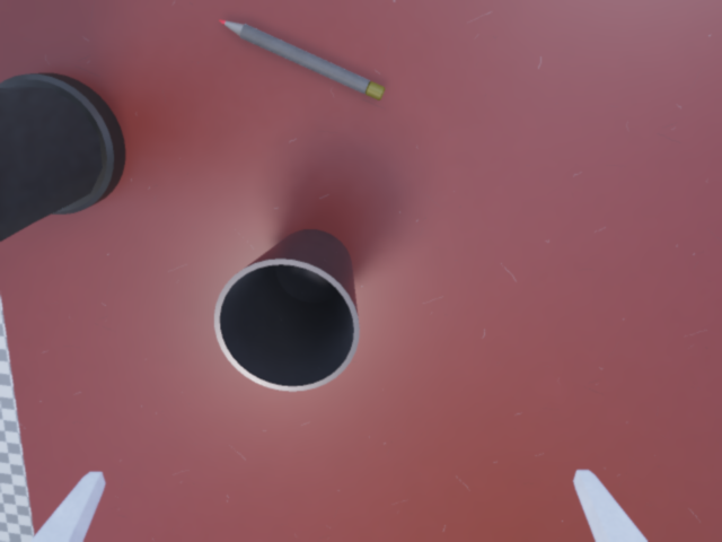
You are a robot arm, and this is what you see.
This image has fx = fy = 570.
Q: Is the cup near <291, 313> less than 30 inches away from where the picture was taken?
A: yep
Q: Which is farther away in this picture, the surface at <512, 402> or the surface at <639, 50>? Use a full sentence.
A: Between the surface at <512, 402> and the surface at <639, 50>, the more distant from the lens is the surface at <512, 402>.
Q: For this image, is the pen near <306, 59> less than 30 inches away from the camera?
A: yep
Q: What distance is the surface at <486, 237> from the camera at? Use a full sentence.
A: Relative to the camera, the surface at <486, 237> sits at a depth of 15.3 inches.
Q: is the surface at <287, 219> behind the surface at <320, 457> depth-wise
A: nope
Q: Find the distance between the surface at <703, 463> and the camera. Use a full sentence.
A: Along the camera's viewing axis, the surface at <703, 463> is 17.3 inches out.
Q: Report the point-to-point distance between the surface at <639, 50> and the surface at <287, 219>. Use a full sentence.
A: The surface at <287, 219> lies at a distance from the surface at <639, 50> of about 9.5 inches.
